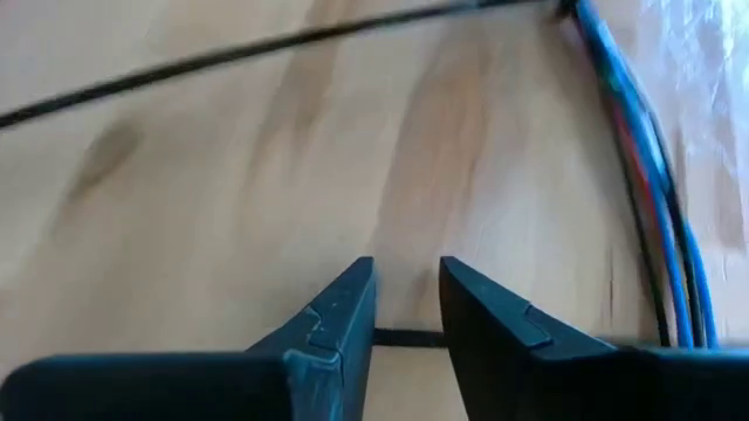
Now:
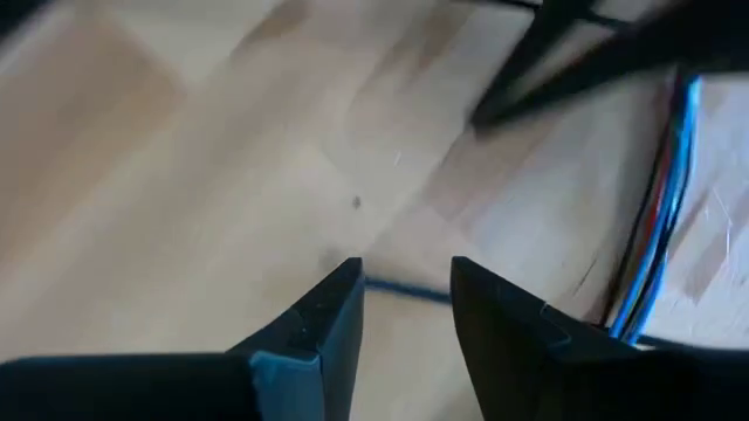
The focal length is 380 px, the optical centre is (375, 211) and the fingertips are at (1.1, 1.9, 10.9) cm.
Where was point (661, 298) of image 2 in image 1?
[708, 271]
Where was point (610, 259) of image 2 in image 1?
[628, 255]
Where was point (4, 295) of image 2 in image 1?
out of view
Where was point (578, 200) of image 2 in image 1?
[556, 197]
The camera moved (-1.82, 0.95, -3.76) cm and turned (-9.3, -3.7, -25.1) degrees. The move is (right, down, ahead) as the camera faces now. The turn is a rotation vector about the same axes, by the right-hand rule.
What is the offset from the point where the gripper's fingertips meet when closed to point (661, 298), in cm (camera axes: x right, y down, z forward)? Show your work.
Match in image 1: (708, 271)
Lens distortion: small
Corrected for the turn = (708, 271) rotated by (9.3, 3.7, 25.1) degrees = (692, 354)
Disparity in y = 354 - 298 = 56 px
Pixels from centre = 354 - 211 = 143 px
Depth = (focal length * move down - pixels from centre * move ahead) / disparity = (380 * 0.95 - 143 * (-3.76)) / 56 = (361 - (-537.68)) / 56 = 898.68 / 56 = 16.0 cm
Right of the camera ~ 12.2 cm
Down from the camera ~ 3.8 cm
From the fingertips = (right, down, depth) - fingertips = (12.2, 3.8, 16.0) - (1.1, 1.9, 10.9) = (11.1, 1.9, 5.1) cm
Between the fingers? no
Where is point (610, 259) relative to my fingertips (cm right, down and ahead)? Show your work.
Match in image 1: (628, 255)
Lens distortion: small
Corrected for the turn = (628, 255) rotated by (9.3, 3.7, 25.1) degrees = (626, 305)
Disparity in y = 305 - 259 = 46 px
Pixels from centre = 305 - 211 = 94 px
Depth = (focal length * move down - pixels from centre * move ahead) / disparity = (380 * 0.95 - 94 * (-3.76)) / 46 = (361 - (-353.44)) / 46 = 714.44 / 46 = 15.5 cm
Right of the camera = (x - centre x) * depth / focal length = (610 - 375) * 15.5 / 380 = 9.6 cm
Down from the camera = (y - centre y) * depth / focal length = (259 - 211) * 15.5 / 380 = 2.0 cm
From the fingertips = (right, down, depth) - fingertips = (9.6, 2.0, 15.5) - (1.1, 1.9, 10.9) = (8.5, 0.1, 4.6) cm
Between the fingers? no
